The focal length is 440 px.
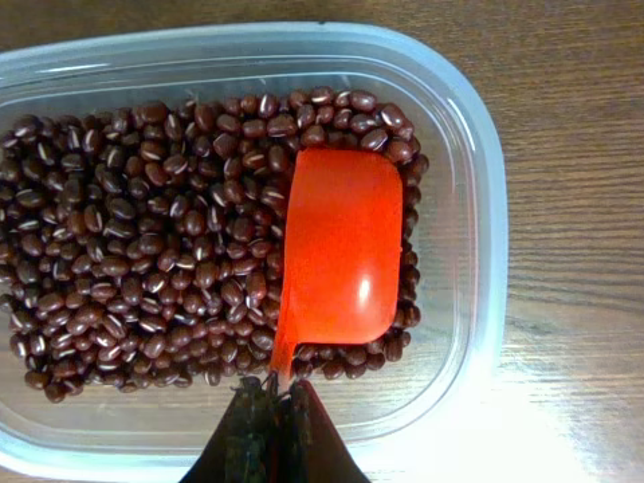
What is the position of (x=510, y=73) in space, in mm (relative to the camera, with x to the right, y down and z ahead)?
(73, -66, 175)

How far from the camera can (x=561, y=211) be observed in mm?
185

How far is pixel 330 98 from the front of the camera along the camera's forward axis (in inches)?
5.38

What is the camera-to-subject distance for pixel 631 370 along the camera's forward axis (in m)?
0.196

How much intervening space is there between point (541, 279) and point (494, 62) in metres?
0.090

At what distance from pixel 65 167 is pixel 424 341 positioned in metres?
0.153

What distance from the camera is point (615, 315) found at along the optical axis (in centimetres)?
19.2

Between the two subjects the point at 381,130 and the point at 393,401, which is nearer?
the point at 381,130

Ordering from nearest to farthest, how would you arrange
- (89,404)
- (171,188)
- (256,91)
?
(171,188) → (256,91) → (89,404)

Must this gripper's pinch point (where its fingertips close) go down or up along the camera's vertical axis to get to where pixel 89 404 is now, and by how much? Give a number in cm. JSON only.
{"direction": "down", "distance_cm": 4.1}

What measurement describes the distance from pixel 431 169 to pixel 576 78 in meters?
0.065

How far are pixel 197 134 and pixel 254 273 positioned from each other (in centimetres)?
4.6

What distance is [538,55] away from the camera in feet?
0.575

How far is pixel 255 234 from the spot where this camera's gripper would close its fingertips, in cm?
5.3

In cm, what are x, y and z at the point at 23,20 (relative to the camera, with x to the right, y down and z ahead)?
(-12.2, -9.0, 16.6)

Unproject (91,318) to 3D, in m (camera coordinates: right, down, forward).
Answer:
(-0.071, 0.024, 0.129)

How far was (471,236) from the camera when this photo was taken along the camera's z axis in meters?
0.182

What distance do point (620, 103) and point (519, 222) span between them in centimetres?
5.8

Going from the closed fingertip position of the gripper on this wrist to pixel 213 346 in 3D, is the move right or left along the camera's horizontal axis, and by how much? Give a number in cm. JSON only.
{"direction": "left", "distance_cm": 2.7}

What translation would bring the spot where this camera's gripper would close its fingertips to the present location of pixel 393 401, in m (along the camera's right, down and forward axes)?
(0.040, 0.036, 0.101)

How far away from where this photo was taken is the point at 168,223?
0.423 feet

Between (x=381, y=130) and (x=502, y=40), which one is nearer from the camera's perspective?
(x=381, y=130)

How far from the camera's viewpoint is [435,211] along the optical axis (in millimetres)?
181

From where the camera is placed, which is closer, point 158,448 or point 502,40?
point 502,40

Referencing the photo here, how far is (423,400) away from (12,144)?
18.4 centimetres

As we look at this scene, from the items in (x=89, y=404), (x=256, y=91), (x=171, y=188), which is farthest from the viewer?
(x=89, y=404)

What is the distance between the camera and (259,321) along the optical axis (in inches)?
5.30
